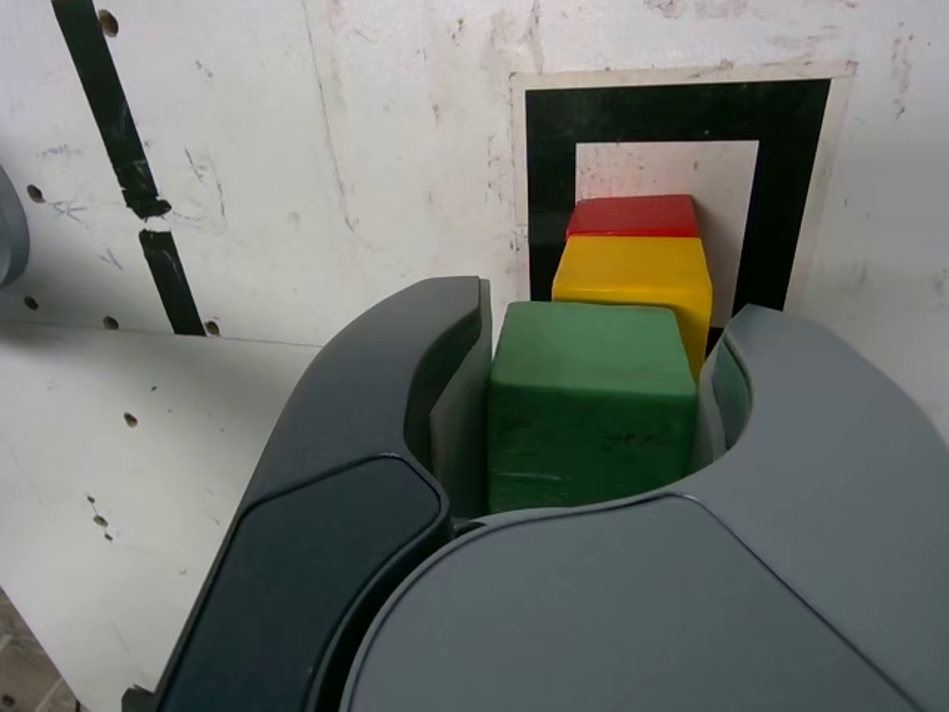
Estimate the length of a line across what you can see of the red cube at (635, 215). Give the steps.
Real span ≈ 4.0 cm
Edge pixels: (571, 217), (695, 215)
Span in the image = √((695 - 571)² + (217 - 215)²) = 124 px
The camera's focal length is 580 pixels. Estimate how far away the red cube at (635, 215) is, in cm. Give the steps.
Distance = focal length · real span / span in the image = 580 · 4.0 / 124 = 18.7 cm
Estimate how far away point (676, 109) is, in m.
0.193
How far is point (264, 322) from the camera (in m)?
0.283
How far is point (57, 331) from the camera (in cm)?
32.5
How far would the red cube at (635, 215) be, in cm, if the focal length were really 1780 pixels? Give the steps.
Distance = focal length · real span / span in the image = 1780 · 4.0 / 124 = 57.4 cm
